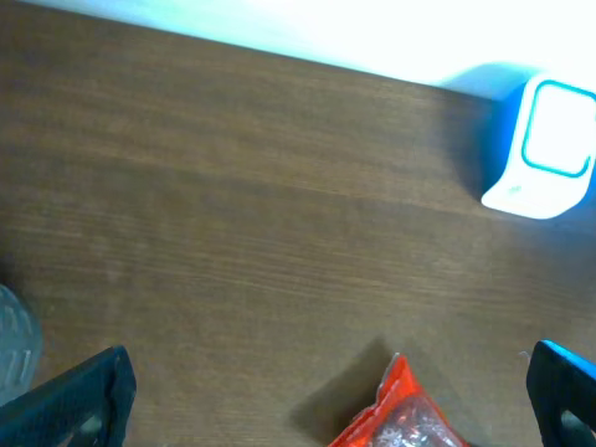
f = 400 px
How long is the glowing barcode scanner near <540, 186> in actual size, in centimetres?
13.5
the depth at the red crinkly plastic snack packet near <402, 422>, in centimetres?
32.9
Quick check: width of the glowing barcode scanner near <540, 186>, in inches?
3.4
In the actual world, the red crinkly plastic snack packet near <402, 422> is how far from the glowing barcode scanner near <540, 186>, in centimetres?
25.1
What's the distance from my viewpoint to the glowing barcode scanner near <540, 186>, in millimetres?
386
